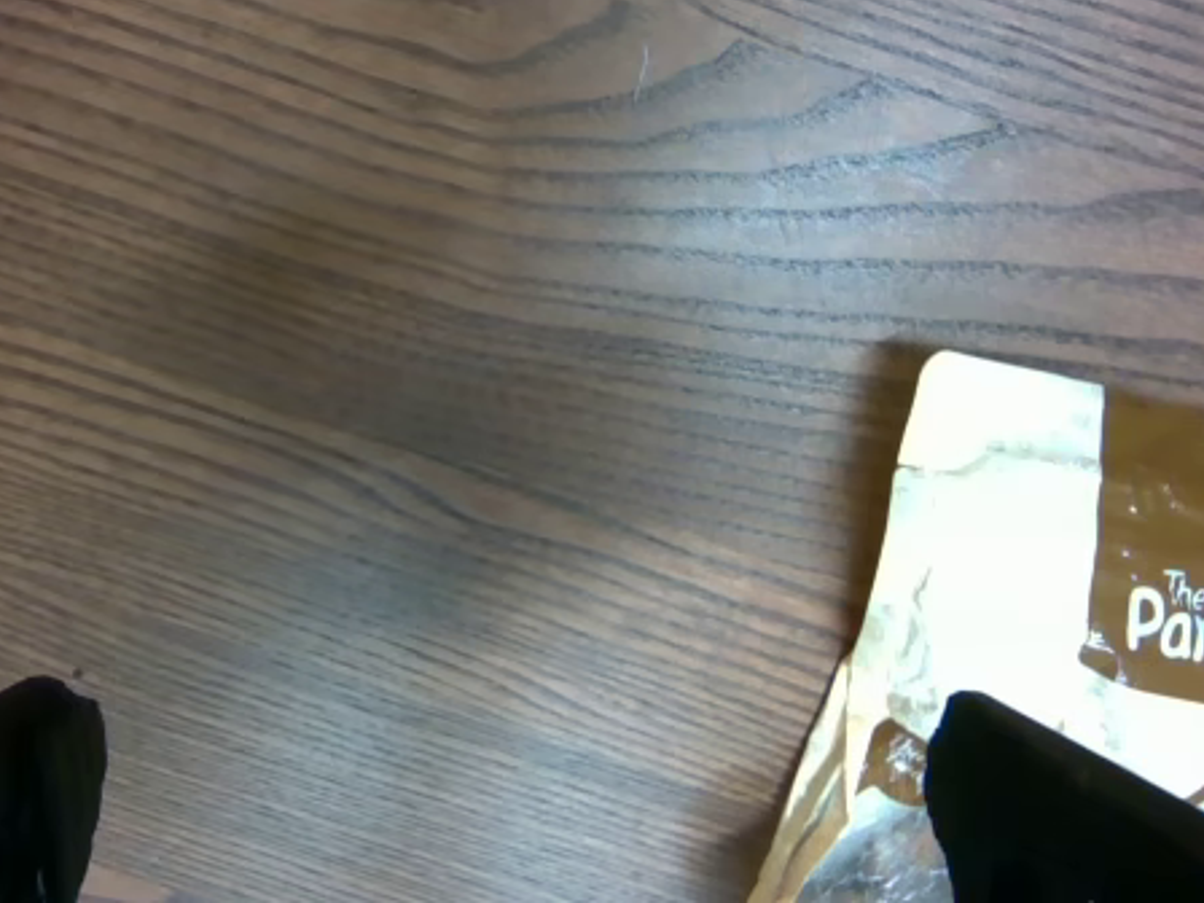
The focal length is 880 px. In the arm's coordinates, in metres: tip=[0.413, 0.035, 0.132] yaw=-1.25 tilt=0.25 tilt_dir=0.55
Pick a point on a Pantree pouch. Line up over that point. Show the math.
Pantree pouch: pixel (1113, 579)
Where the gripper would land: (534, 436)
Offset right in the image ≈ 0.131 m
Offset up in the image ≈ -0.021 m
Image right, in the arm's axes = (cos(yaw), sin(yaw)) = (cos(-1.25), sin(-1.25)) = (0.315, -0.949)
Image up, in the arm's axes = (-sin(yaw), cos(yaw)) = (0.949, 0.315)
Move = offset right × image right + offset up × image up = 0.131 × (0.315, -0.949) + (-0.021) × (0.949, 0.315) = (0.021, -0.131) m
Target = tip + move = (0.413, 0.035) + (0.021, -0.131) = (0.434, -0.096) m
Distance to move = √(0.021² + (-0.131)²) = 0.133 m
Already lined up (within 0.02 m)? 0.133 ≥ 0.02, so no
